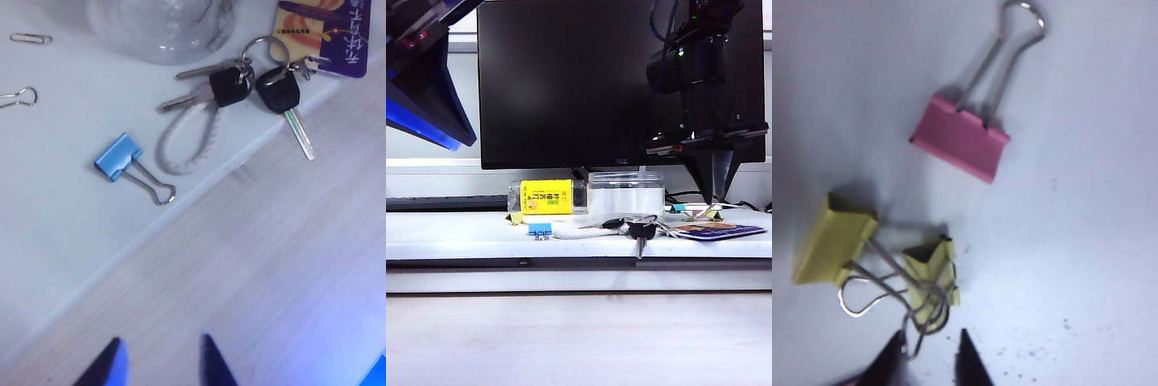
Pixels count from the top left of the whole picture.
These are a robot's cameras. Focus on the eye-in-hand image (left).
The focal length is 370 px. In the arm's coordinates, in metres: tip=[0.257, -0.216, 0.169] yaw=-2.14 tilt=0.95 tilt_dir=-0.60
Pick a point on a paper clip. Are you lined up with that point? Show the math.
Paper clip: at (32, 38)
Going straight down, the gripper lands at: (173, 363)
Offset right in the image ≈ -0.102 m
Offset up in the image ≈ 0.193 m
Image right, in the arm's axes = (cos(yaw), sin(yaw)) = (cos(-2.14), sin(-2.14)) = (-0.539, -0.842)
Image up, in the arm's axes = (-sin(yaw), cos(yaw)) = (0.842, -0.539)
Move = offset right × image right + offset up × image up = -0.102 × (-0.539, -0.842) + 0.193 × (0.842, -0.539) = (0.217, -0.018) m
Target = tip + move = (0.257, -0.216) + (0.217, -0.018) = (0.474, -0.234) m
Length of the move = √(0.217² + (-0.018)²) = 0.218 m
Lined up (within 0.02 m)? 0.218 ≥ 0.02, so no
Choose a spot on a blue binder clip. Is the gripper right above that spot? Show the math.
Blue binder clip: at (117, 157)
Going straight down, the gripper lands at: (173, 363)
Offset right in the image ≈ -0.037 m
Offset up in the image ≈ 0.106 m
Image right, in the arm's axes = (cos(yaw), sin(yaw)) = (cos(-2.14), sin(-2.14)) = (-0.539, -0.842)
Image up, in the arm's axes = (-sin(yaw), cos(yaw)) = (0.842, -0.539)
Move = offset right × image right + offset up × image up = -0.037 × (-0.539, -0.842) + 0.106 × (0.842, -0.539) = (0.109, -0.026) m
Target = tip + move = (0.257, -0.216) + (0.109, -0.026) = (0.366, -0.242) m
Length of the move = √(0.109² + (-0.026)²) = 0.112 m
Lined up (within 0.02 m)? 0.112 ≥ 0.02, so no
